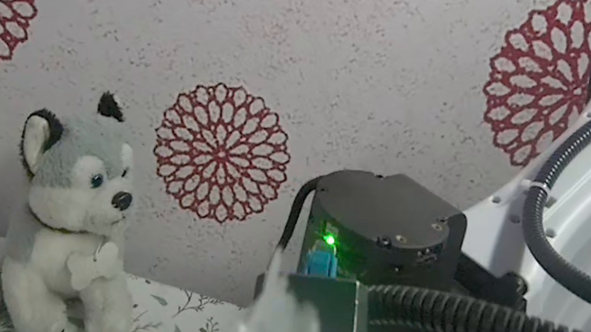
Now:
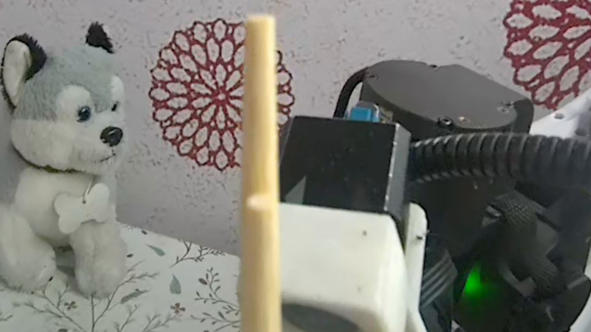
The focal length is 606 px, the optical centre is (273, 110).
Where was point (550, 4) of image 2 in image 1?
[525, 74]
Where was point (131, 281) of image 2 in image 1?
[137, 331]
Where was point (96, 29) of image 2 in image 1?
[107, 98]
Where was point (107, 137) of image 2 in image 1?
[118, 202]
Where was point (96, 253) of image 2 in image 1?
[105, 307]
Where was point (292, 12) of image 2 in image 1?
[288, 77]
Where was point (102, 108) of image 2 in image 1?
[113, 175]
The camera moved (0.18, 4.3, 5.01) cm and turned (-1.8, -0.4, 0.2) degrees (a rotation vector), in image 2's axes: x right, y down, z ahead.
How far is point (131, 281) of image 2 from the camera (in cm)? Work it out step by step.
In image 1: (137, 331)
Lens distortion: small, but non-square pixels can throw off triangulation
Depth ~ 63.8 cm
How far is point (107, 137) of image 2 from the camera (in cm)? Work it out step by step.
In image 1: (118, 202)
Lens distortion: small, but non-square pixels can throw off triangulation
Depth ~ 54.1 cm
